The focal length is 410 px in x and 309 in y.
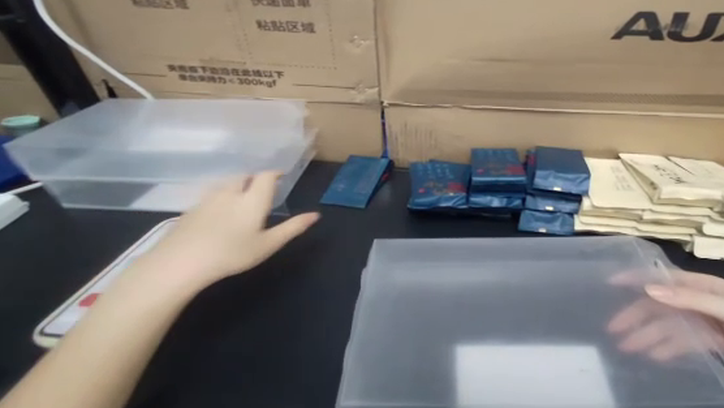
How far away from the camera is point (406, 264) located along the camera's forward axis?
1.068 ft

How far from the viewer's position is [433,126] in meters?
0.481

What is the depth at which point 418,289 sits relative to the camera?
0.305 m

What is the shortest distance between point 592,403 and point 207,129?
1.651ft

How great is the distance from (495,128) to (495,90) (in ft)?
0.210

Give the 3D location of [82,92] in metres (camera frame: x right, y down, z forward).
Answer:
(-0.355, -0.195, 0.580)

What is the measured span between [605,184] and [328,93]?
34.6cm

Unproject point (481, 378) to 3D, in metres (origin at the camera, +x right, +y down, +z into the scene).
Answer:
(0.082, 0.149, 0.292)

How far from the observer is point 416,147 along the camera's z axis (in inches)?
20.36

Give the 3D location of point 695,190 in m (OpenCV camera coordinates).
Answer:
(0.310, -0.012, 0.337)

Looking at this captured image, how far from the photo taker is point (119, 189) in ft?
1.730

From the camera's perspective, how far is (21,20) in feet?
1.598

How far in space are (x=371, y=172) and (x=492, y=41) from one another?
0.246 meters

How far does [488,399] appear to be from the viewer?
0.285 meters

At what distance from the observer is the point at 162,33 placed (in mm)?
480

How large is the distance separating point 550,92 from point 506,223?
7.58 inches

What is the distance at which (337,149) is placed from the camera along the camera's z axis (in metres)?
0.567
